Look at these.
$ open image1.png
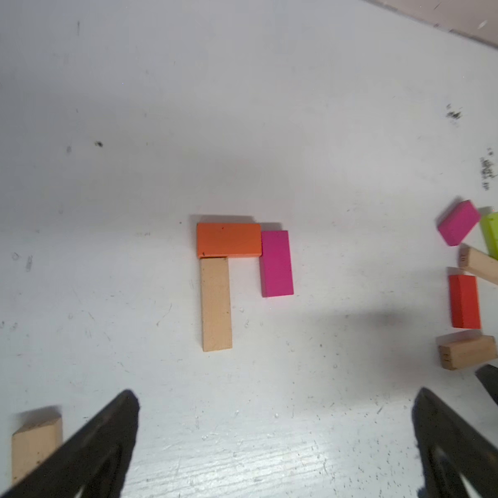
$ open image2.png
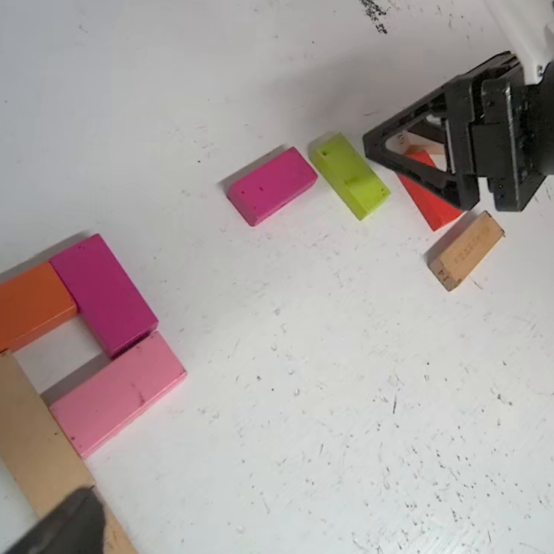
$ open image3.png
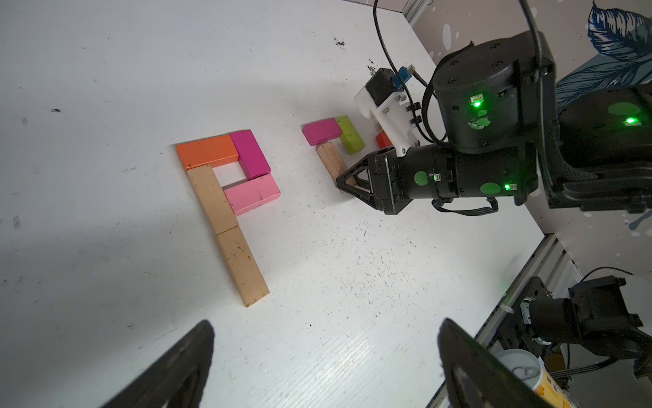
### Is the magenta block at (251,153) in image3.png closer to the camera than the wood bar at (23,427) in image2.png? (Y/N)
N

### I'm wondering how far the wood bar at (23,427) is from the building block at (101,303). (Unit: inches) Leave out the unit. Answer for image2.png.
2.5

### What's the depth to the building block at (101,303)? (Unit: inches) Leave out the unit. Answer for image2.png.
10.7

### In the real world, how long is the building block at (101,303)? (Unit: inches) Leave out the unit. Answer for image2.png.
2.4

